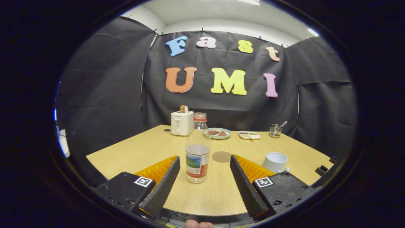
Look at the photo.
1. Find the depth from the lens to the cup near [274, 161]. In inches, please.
Its depth is about 8.0 inches.
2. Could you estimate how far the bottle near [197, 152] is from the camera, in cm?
20.5 centimetres or so.
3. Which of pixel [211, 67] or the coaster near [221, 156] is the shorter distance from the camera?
The coaster near [221, 156] is in front.
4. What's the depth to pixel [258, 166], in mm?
96 millimetres, roughly.
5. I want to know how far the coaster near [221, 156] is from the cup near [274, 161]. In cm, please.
25.8 centimetres or so.
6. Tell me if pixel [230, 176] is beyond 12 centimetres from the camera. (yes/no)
yes
